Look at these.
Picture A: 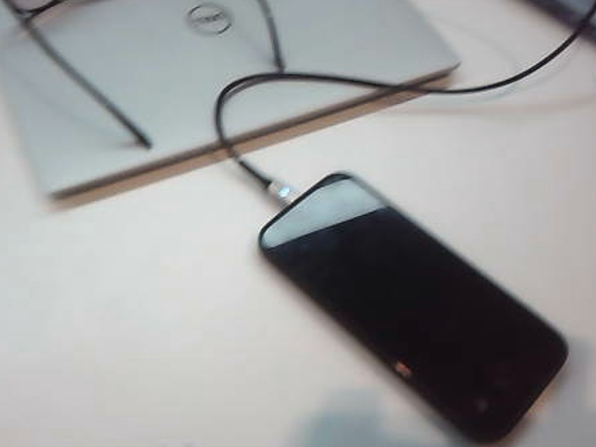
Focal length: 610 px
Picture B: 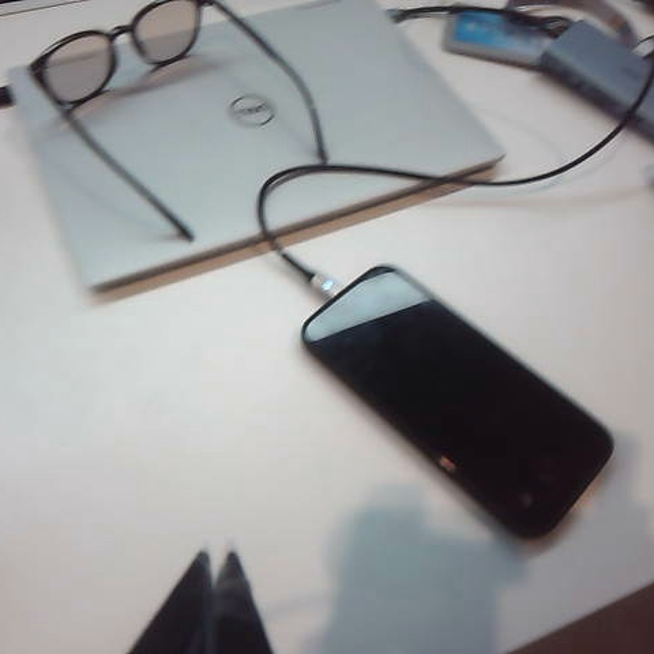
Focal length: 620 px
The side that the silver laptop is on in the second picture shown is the left.
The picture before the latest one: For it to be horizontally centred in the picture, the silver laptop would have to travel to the right.
